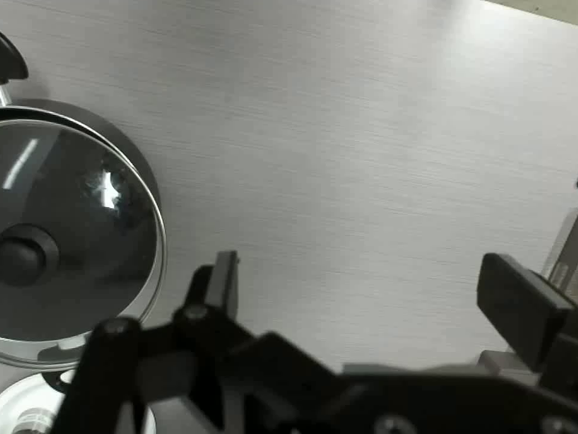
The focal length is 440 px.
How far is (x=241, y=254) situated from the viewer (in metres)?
0.583

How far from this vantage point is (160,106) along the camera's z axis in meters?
0.498

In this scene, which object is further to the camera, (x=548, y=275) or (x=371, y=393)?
(x=548, y=275)

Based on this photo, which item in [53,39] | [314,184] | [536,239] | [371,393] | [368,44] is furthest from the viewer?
[536,239]

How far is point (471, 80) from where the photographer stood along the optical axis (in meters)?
0.554

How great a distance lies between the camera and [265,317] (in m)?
0.625

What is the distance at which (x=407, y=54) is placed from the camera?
52.8cm

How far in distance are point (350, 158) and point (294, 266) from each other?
0.534 ft

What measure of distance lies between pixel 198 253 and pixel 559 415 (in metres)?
0.521

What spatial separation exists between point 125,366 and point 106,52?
1.502 ft

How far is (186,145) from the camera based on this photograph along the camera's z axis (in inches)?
20.45

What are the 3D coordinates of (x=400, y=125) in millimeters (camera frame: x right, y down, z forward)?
(139, -115, 558)

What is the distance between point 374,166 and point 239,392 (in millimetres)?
504

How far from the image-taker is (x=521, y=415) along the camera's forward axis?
0.269 ft

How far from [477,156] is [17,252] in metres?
0.540

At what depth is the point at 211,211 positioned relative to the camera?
0.554 metres

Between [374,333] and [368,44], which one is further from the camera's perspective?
[374,333]

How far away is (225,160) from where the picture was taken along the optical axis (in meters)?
0.534

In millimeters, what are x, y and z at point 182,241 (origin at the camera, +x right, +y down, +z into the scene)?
(-137, 31, 561)

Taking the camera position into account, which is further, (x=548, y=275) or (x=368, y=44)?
(x=548, y=275)

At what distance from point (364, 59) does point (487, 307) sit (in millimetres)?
423

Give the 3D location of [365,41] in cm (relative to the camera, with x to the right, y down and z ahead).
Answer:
(8.8, -20.3, 51.4)

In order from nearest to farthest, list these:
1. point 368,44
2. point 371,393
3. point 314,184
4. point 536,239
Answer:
point 371,393 → point 368,44 → point 314,184 → point 536,239
